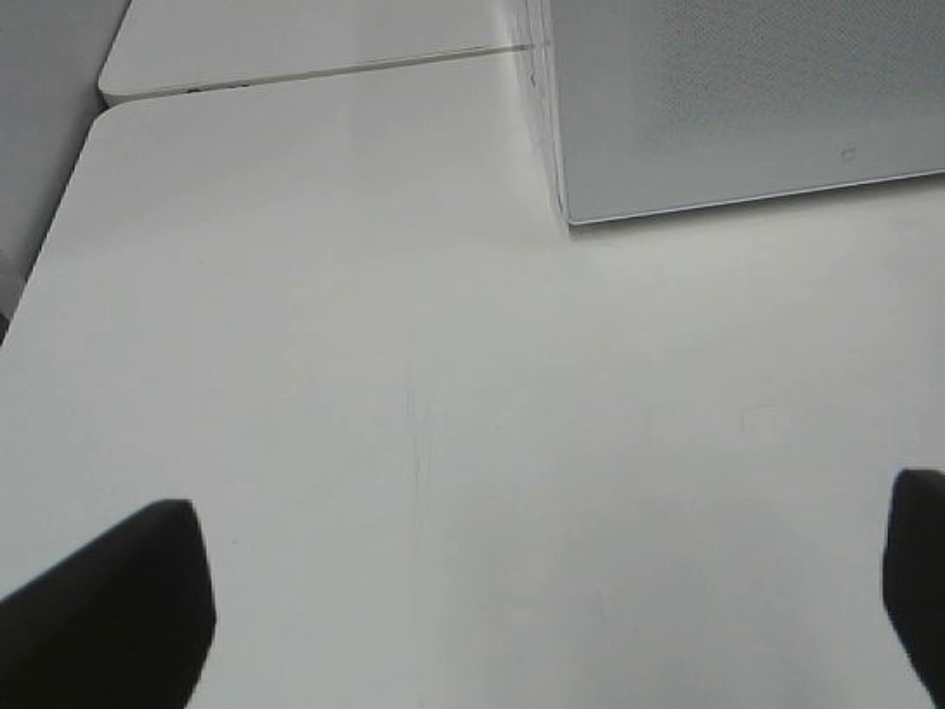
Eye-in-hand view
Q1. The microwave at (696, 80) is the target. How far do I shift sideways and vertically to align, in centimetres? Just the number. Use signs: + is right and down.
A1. (8.3, -3.7)

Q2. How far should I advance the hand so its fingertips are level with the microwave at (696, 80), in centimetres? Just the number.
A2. 38.0

